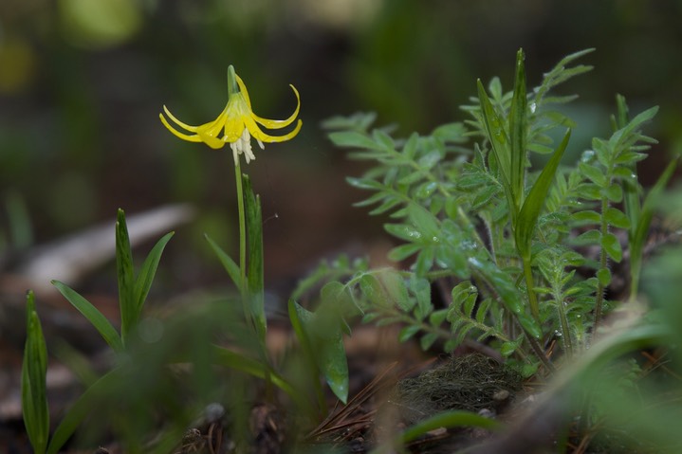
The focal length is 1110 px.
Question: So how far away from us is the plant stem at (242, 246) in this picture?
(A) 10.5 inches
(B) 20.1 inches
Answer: B

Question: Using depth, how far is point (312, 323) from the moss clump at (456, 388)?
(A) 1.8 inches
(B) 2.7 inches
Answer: B

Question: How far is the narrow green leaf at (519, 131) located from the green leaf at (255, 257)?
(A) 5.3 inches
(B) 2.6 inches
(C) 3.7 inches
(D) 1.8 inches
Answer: A

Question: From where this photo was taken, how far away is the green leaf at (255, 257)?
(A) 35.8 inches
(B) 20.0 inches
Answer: B

